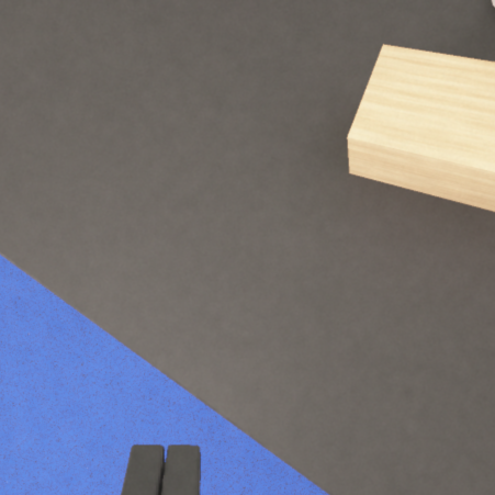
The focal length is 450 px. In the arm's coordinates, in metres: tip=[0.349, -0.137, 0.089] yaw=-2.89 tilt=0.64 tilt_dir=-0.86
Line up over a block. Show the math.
Block: at (464, 132)
Going straight down, the gripper lands at: (269, 398)
Offset right in the image ≈ 0.083 m
Offset up in the image ≈ 0.106 m
Image right, in the arm's axes = (cos(yaw), sin(yaw)) = (cos(-2.89), sin(-2.89)) = (-0.969, -0.249)
Image up, in the arm's axes = (-sin(yaw), cos(yaw)) = (0.249, -0.969)
Move = offset right × image right + offset up × image up = 0.083 × (-0.969, -0.249) + 0.106 × (0.249, -0.969) = (-0.054, -0.123) m
Target = tip + move = (0.349, -0.137) + (-0.054, -0.123) = (0.295, -0.260) m
Length of the move = √((-0.054)² + (-0.123)²) = 0.134 m
Lined up already (within 0.02 m)? 0.134 ≥ 0.02, so no
